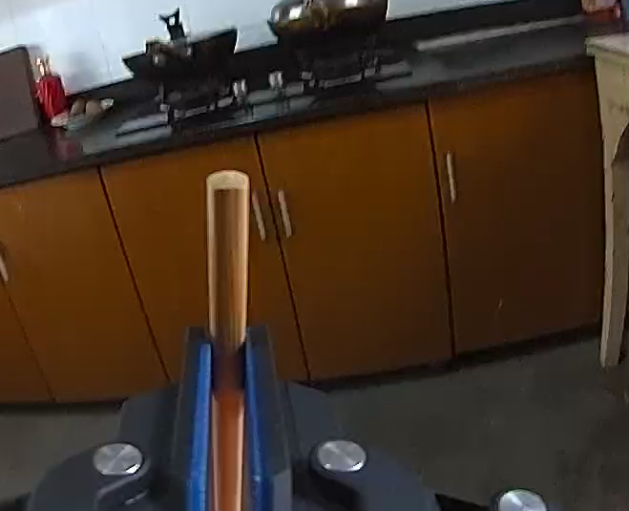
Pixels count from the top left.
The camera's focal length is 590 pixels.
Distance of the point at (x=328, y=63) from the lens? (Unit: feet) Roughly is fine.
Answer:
4 feet
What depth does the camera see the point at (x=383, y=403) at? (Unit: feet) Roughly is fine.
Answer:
5 feet
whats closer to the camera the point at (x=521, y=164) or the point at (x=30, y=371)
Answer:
The point at (x=521, y=164)
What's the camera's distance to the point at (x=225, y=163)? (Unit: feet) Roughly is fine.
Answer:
4 feet
